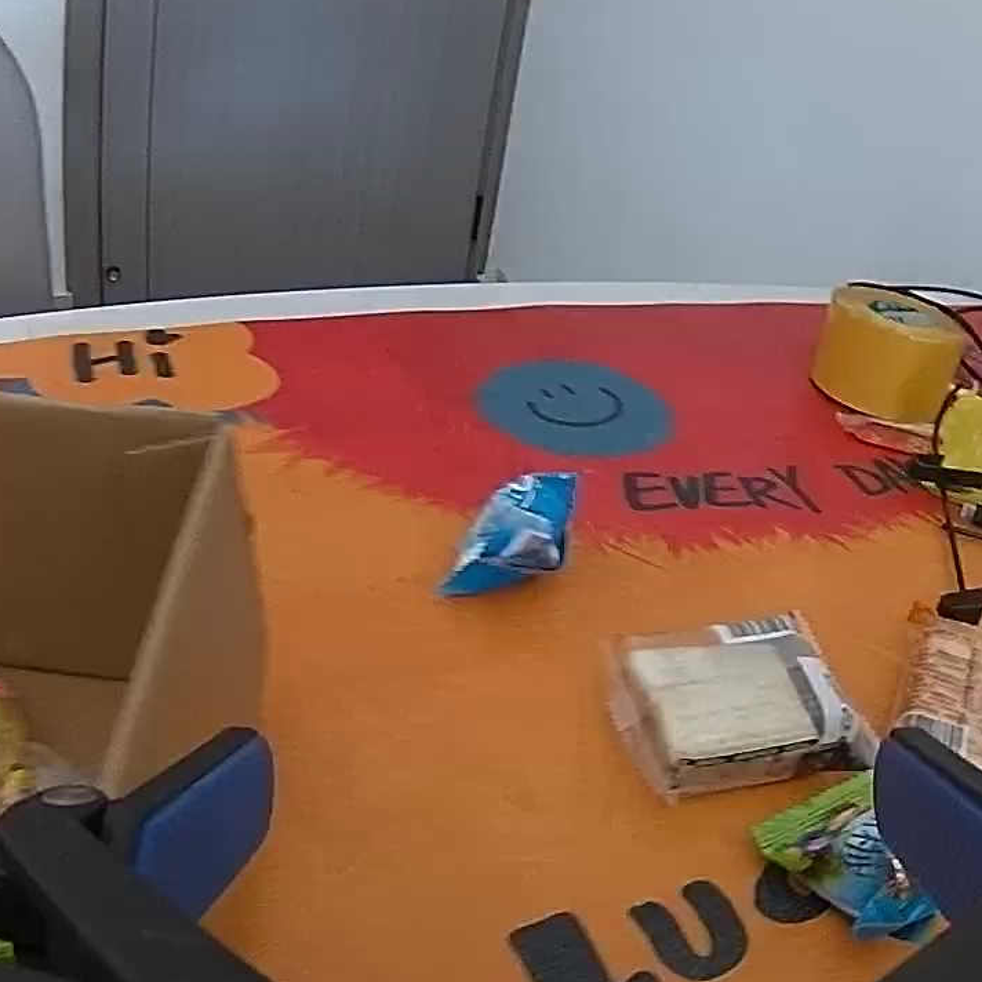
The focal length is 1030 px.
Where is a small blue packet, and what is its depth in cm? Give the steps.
Location: (515, 539)
Edge pixels: (475, 517), (563, 561)
Span in the image = sqrt((563 - 475)**2 + (561 - 517)**2) = 98 px
True span ~ 3.5 cm
Depth = focal length * true span / span in the image = 1030 * 3.5 / 98 = 36.8 cm
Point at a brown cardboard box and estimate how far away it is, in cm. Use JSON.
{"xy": [86, 539], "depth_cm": 26.2}
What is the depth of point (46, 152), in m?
1.643
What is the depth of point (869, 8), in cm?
105.1
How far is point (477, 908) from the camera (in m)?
0.263
